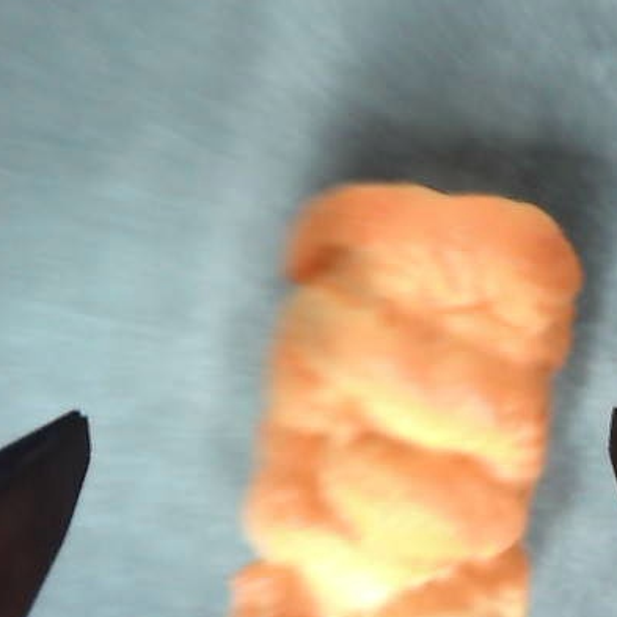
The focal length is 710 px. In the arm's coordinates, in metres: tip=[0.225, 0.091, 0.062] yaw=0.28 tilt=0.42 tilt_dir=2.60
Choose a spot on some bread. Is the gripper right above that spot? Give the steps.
Bread: at (407, 413)
Spot straight below the gripper: (359, 426)
Gap right in the image ~ 0.008 m
Gap up in the image ~ 0.004 m
Image right, in the arm's axes = (cos(yaw), sin(yaw)) = (cos(0.28), sin(0.28)) = (0.961, 0.276)
Image up, in the arm's axes = (-sin(yaw), cos(yaw)) = (-0.276, 0.961)
Move = gap right * image right + gap up * image up = 0.008 * (0.961, 0.276) + 0.004 * (-0.276, 0.961) = (0.007, 0.006) m
Target = tip + move = (0.225, 0.091) + (0.007, 0.006) = (0.232, 0.097) m
Length of the move = sqrt(0.007**2 + 0.006**2) = 0.009 m
Lined up (within 0.02 m)? 0.009 < 0.02, so yes
